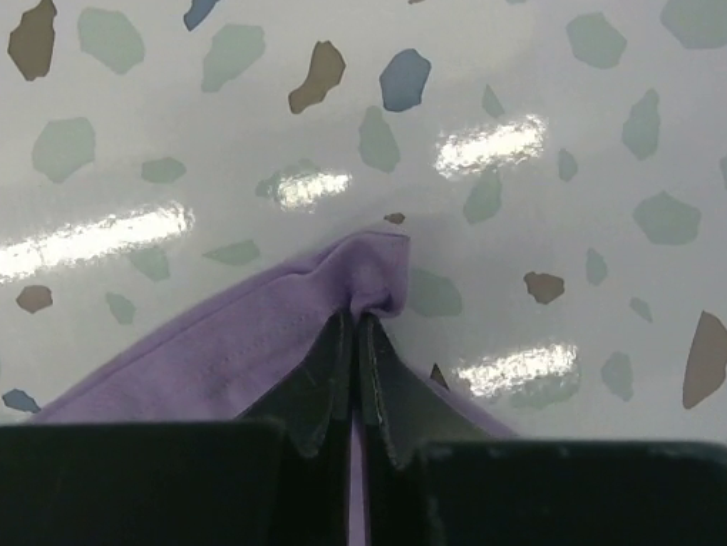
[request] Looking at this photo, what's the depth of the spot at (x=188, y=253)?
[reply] 15.1 centimeters
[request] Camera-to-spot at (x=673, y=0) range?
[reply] 13.6 centimeters
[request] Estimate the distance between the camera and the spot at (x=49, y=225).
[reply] 15.0 centimeters
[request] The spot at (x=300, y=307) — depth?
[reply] 15.2 centimeters
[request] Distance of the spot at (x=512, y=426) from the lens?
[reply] 16.0 centimeters
